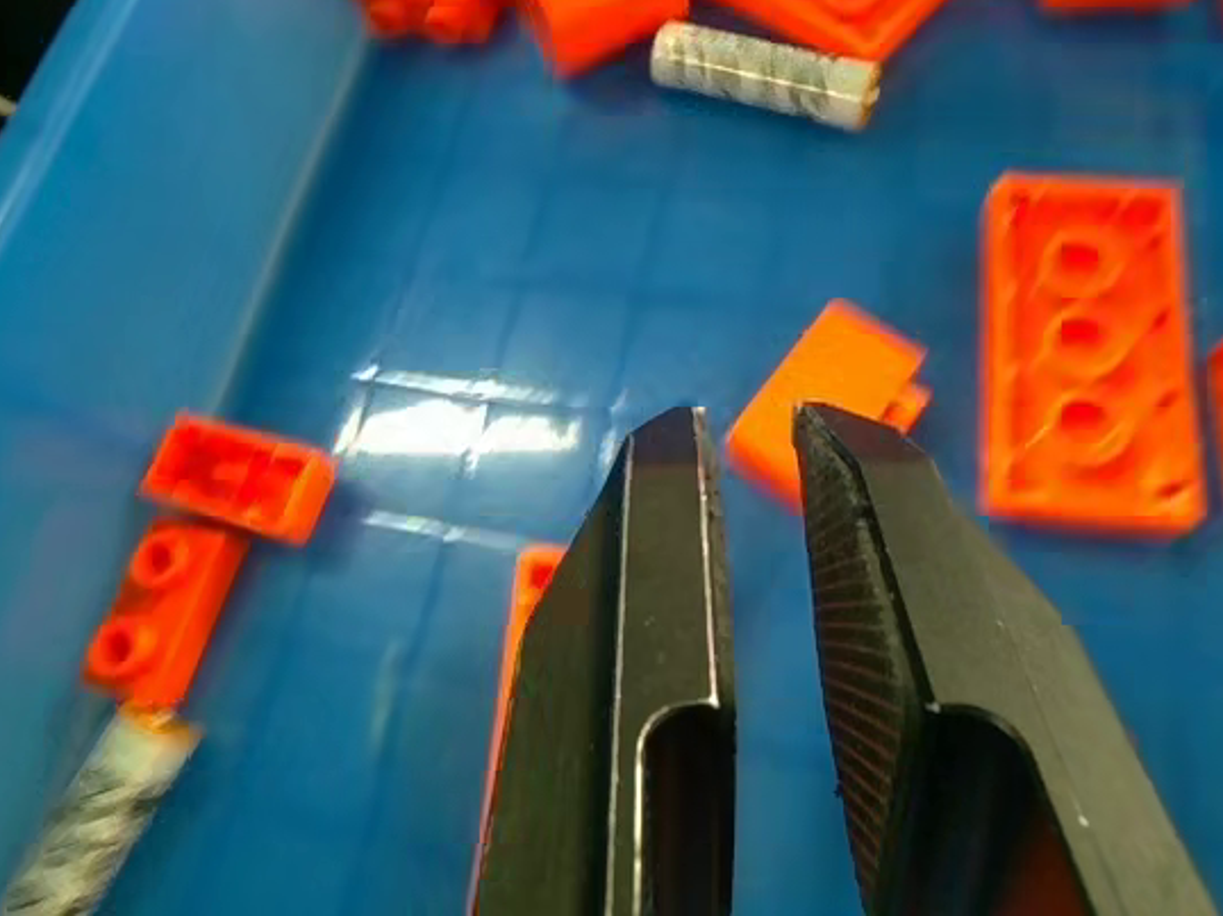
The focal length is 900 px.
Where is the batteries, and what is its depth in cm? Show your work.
Location: (760, 71)
Endpoints: (650, 50), (874, 100)
Size in the image = sqrt((874 - 650)**2 + (100 - 50)**2) = 230 px
Physical size ~ 5.2 cm
Distance from the camera = focal length * physical size / size in the image = 900 * 5.2 / 230 = 20.3 cm
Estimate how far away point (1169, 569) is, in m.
0.149
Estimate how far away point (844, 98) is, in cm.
19.2
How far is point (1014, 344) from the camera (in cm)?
15.9
